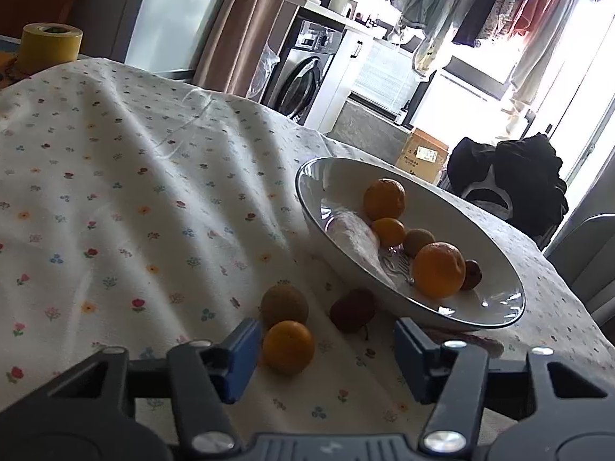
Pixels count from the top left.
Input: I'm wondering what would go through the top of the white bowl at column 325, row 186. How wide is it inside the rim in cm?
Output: 19.4cm
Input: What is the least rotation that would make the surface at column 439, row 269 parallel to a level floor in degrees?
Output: 57°
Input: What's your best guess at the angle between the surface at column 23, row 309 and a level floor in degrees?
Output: 0°
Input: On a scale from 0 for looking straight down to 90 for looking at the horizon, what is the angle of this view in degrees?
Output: 60°
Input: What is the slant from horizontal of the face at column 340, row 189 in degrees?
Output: 38°
